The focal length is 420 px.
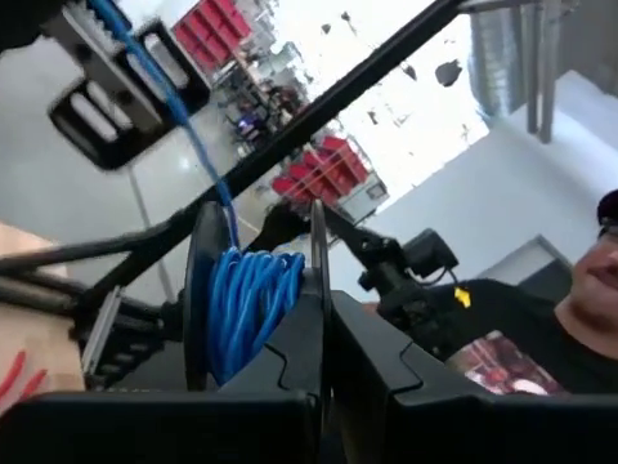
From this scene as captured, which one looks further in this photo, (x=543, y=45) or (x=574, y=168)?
(x=574, y=168)

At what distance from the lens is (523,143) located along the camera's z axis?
3464mm

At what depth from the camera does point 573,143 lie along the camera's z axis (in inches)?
128.30

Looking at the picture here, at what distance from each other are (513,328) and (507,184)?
119.83 inches

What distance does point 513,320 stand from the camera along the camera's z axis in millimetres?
690

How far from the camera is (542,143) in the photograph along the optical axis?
11.095 ft

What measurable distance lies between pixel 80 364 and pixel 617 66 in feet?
12.021

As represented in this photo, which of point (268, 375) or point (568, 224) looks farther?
point (568, 224)

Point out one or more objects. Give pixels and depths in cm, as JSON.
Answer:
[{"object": "person", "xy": [589, 322], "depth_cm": 66.2}]

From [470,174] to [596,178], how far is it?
34.07 inches

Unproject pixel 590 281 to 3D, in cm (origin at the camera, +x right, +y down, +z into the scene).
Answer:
(43.6, 7.7, 67.1)

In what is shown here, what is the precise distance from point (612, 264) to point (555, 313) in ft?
0.367

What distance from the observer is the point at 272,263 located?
0.379ft

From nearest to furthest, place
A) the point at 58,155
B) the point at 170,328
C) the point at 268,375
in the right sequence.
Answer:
1. the point at 268,375
2. the point at 170,328
3. the point at 58,155

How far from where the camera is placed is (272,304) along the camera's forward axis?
0.359 ft

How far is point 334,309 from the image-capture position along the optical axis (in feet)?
0.298

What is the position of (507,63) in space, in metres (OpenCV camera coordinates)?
(1.570, -1.332, 3.398)

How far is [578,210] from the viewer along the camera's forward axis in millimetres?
3081
